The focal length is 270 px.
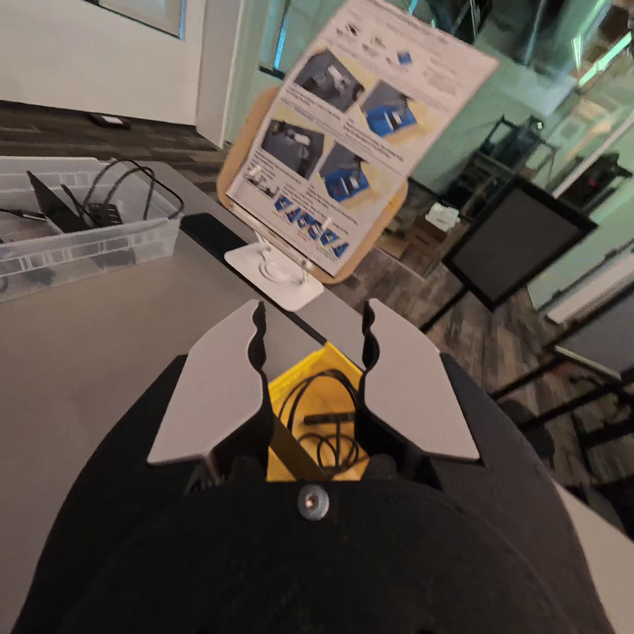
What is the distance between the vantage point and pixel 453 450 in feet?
0.206

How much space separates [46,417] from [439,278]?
3.225m

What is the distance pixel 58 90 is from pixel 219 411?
3.366 metres

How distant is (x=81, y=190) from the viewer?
533 millimetres

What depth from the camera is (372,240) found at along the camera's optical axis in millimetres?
465

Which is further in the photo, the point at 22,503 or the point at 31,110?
the point at 31,110

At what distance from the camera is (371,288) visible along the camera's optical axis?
7.435 ft

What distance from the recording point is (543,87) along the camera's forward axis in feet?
15.457

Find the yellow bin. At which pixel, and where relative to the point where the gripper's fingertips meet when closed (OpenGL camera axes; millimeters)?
[329, 353], offset (21, -67, -290)

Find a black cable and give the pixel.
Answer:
(330, 418)

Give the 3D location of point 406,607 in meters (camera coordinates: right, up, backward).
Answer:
(0.013, -0.042, -0.039)

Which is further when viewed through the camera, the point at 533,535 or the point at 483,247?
the point at 483,247

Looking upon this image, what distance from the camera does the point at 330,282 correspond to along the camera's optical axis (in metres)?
0.505

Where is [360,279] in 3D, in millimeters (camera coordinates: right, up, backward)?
(378, 324, -2297)

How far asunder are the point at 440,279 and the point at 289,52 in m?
3.666

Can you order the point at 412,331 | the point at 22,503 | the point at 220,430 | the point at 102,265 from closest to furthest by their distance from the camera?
1. the point at 220,430
2. the point at 412,331
3. the point at 22,503
4. the point at 102,265

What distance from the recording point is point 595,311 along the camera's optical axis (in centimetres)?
58.3

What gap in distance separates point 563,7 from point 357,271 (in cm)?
458.6

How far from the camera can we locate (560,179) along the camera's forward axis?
432.1cm

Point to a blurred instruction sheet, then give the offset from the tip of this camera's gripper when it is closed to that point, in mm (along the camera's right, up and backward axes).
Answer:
[360,137], offset (74, 294, -301)
